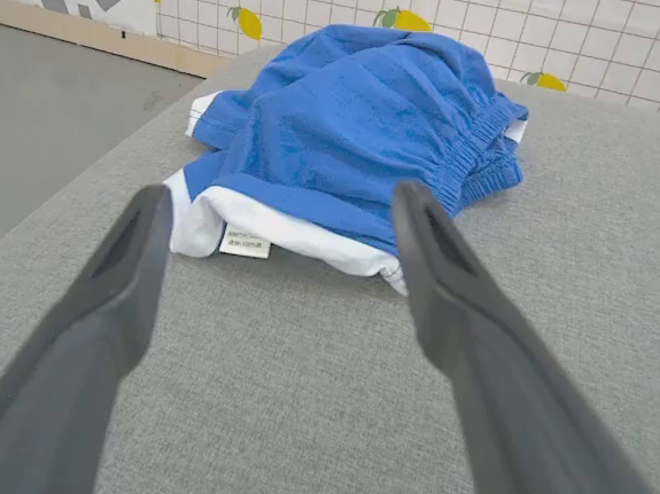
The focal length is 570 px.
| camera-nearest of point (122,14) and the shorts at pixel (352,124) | shorts at pixel (352,124) |
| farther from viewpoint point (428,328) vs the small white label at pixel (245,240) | small white label at pixel (245,240) |
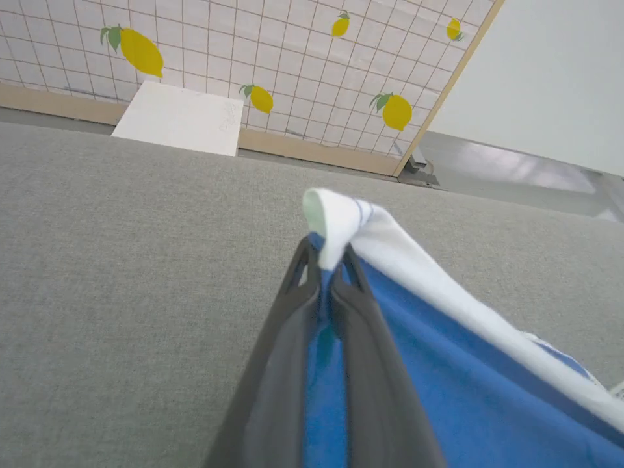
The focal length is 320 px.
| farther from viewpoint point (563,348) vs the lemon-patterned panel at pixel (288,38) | lemon-patterned panel at pixel (288,38) |
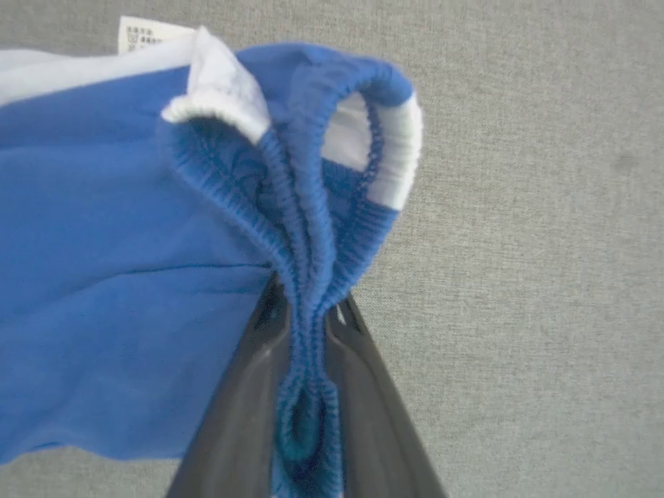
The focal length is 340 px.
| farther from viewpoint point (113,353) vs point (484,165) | point (484,165) |
